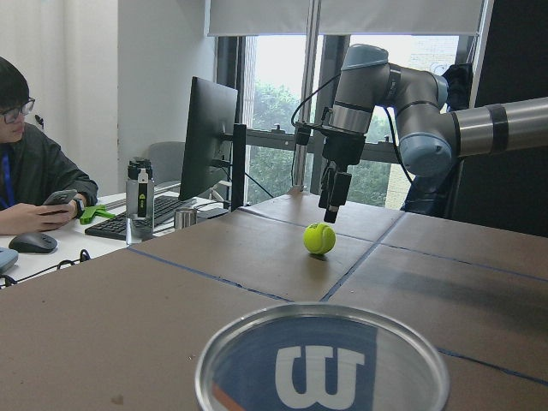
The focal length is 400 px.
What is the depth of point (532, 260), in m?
0.92
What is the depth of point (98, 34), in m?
2.18
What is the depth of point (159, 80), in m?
2.47
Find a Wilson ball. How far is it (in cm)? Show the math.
Pixel: (318, 237)
Endpoints: (303, 238), (335, 238)
Size in pixels = 335 - 303 = 32 px
Real size: about 6.5 cm
Distance = focal length * real size / size in pixels = 400 * 6.5 / 32 = 81.2 cm
